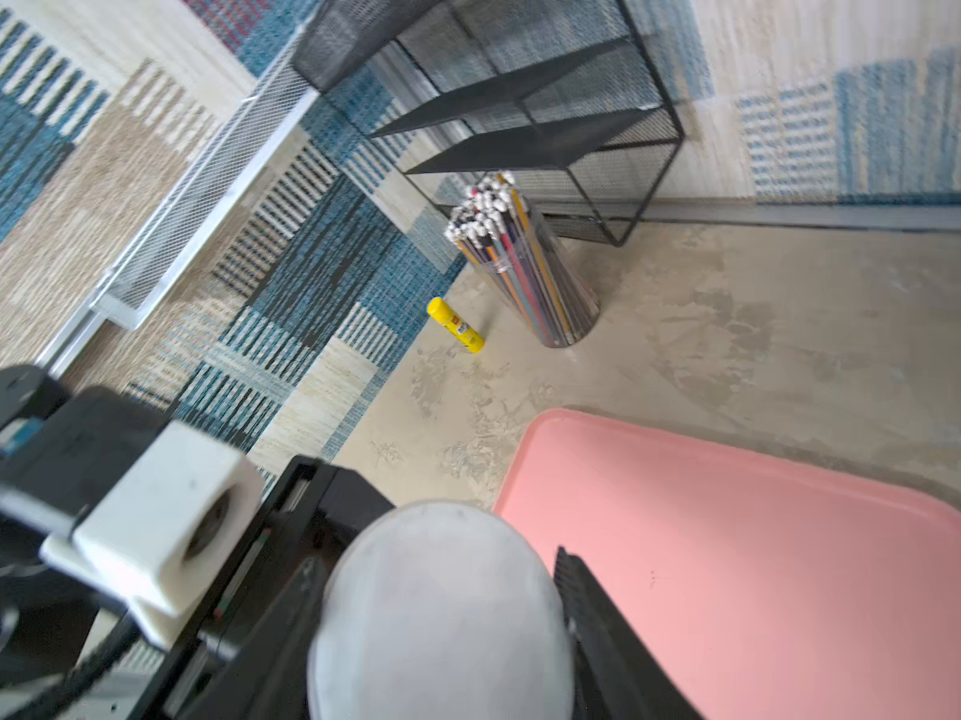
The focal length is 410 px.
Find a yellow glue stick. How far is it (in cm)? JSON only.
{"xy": [441, 312], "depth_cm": 53.6}
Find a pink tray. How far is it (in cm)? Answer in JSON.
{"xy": [806, 588], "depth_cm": 25.1}
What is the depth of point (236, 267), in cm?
61.6
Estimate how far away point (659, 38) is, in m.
0.363
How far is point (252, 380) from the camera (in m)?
0.676
